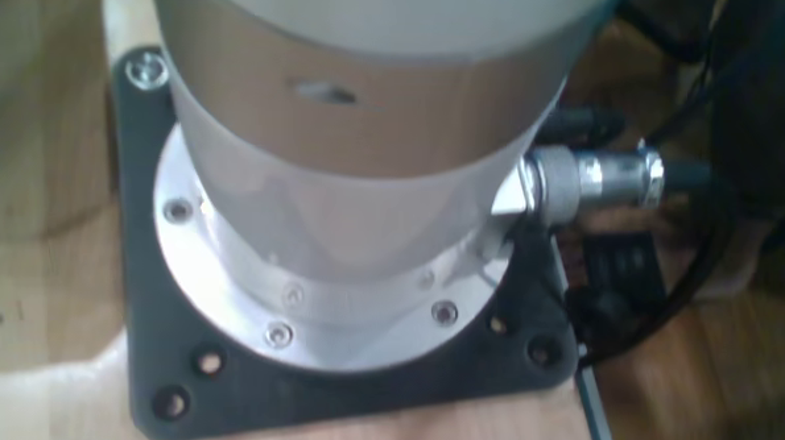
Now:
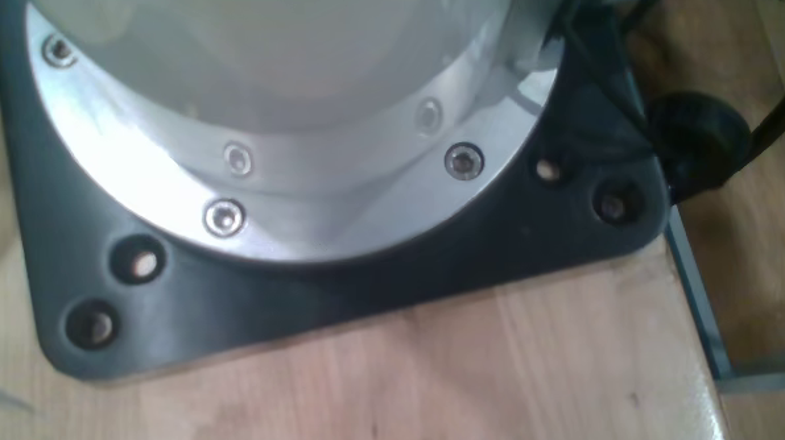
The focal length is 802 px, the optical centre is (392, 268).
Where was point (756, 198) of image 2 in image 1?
[662, 374]
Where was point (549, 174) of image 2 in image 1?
[499, 328]
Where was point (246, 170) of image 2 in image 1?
[297, 303]
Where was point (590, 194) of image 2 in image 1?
[525, 344]
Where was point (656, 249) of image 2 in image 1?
[568, 386]
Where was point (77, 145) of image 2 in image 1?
[181, 275]
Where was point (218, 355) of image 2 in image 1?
[256, 433]
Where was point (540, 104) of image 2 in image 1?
[496, 281]
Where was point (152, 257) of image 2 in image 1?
[217, 359]
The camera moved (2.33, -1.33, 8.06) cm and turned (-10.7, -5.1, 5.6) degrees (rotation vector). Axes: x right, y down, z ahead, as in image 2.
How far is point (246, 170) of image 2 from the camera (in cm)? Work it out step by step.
Same point in image 1: (297, 303)
Lens distortion: small
Without the rotation = (297, 303) rotated by (10.7, 5.1, -5.6) degrees = (365, 158)
Shift in x = 365 - 246 = 119 px
Pixels from centre = 365 - 392 = -27 px
Depth = (focal length * move right - pixels from centre * move ahead) / shift = (802 * 2.33 - (-27) * 8.06) / 119 = (1868.66 - (-217.62)) / 119 = 2086.28 / 119 = 17.5 cm
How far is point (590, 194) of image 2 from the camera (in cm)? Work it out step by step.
Same point in image 1: (525, 344)
Lens distortion: small
Without the rotation = (525, 344) rotated by (10.7, 5.1, -5.6) degrees = (600, 177)
Shift in y = 177 - 194 = -17 px
Pixels from centre = 177 - 268 = -91 px
Depth = (focal length * move down - pixels from centre * move ahead) / shift = (802 * (-1.33) - (-91) * 8.06) / (-17) = (-1066.66 - (-733.46)) / (-17) = -333.2 / (-17) = 19.6 cm
